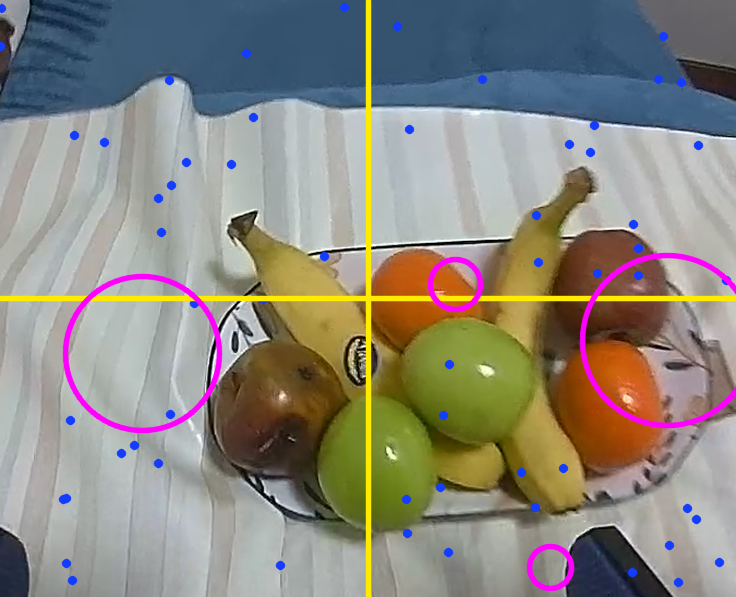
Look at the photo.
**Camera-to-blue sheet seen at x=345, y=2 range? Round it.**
Roughly 112 cm from the viewpoint.

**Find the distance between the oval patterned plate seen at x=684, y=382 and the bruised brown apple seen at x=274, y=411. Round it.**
The distance is about 23 cm.

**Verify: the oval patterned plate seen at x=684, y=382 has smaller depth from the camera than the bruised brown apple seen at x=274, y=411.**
no

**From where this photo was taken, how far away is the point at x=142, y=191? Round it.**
The camera is 40 cm from the point at x=142, y=191.

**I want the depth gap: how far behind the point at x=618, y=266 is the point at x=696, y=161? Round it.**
It's 14 cm farther away.

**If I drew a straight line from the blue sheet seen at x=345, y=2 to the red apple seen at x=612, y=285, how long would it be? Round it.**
Approximately 96 cm.

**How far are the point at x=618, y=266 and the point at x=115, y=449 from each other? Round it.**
roughly 27 cm

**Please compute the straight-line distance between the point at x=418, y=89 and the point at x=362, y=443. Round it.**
approx 29 cm

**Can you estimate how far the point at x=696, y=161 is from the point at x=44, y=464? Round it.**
About 49 cm, straight-line.

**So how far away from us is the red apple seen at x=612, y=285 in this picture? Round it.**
Roughly 33 cm.

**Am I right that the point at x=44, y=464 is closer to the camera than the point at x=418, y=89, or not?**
yes

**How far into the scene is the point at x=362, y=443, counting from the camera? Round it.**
Roughly 29 cm from the viewpoint.

